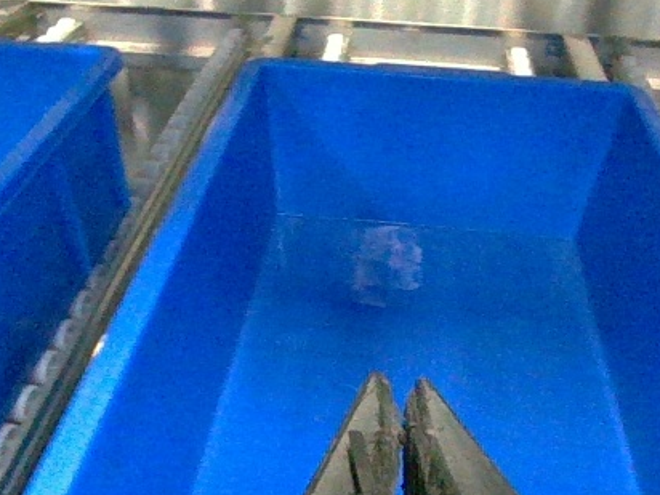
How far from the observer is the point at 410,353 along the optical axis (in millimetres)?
549

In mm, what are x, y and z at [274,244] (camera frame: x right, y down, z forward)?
(-57, -3, 665)

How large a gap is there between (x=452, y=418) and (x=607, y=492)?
1.429 ft

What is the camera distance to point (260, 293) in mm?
607

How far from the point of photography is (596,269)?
23.57 inches

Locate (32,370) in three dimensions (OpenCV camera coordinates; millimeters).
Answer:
(-234, 97, 506)

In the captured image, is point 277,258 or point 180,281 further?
point 277,258

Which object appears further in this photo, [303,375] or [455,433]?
[303,375]

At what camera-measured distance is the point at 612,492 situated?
1.479 feet

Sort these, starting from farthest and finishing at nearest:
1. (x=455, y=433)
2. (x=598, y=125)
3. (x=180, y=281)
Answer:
(x=598, y=125)
(x=180, y=281)
(x=455, y=433)

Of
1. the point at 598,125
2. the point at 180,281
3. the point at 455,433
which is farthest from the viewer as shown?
the point at 598,125

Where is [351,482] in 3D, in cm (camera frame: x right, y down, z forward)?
(0.3, 2.7, 7.4)

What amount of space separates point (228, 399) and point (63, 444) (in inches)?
8.86

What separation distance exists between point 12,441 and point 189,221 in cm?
20.0

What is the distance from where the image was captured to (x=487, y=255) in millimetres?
655

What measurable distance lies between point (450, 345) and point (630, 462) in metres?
0.17

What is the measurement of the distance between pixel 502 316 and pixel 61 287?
0.39 m

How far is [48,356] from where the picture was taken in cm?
50.6

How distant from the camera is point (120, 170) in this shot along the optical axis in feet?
2.12

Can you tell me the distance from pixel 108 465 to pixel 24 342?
9.32 inches

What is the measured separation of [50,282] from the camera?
0.54 meters

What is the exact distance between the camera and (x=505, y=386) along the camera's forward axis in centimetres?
52.4
